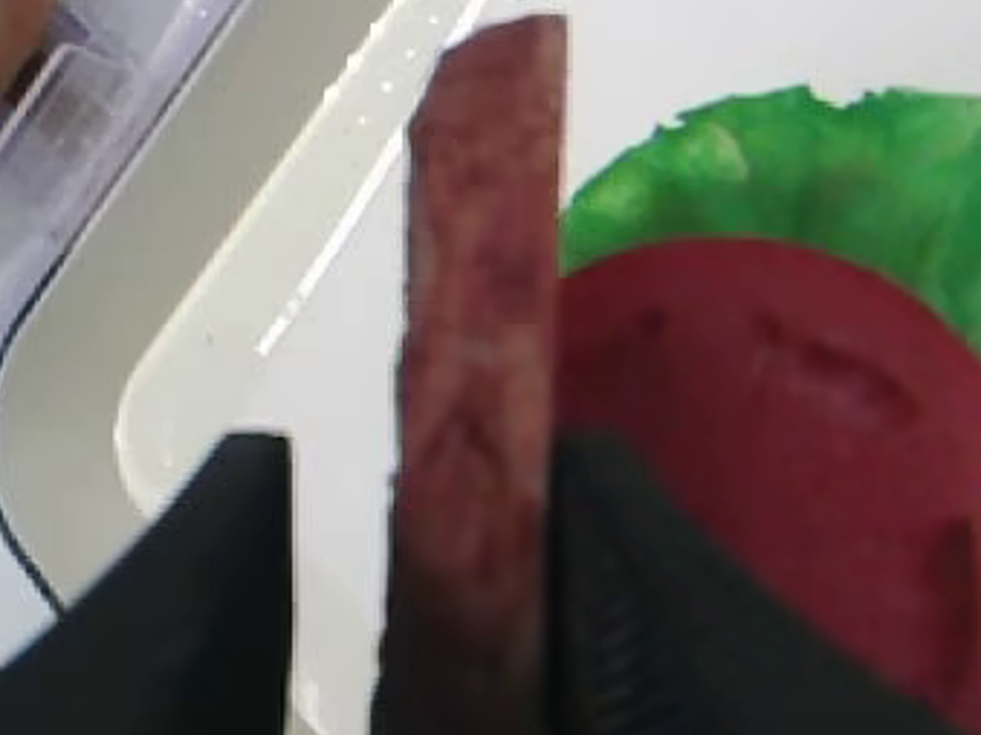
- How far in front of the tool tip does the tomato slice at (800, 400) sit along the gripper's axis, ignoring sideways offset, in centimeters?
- 4.9 centimeters.
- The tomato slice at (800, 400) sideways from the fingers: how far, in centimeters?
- Right: 4.8 centimeters.
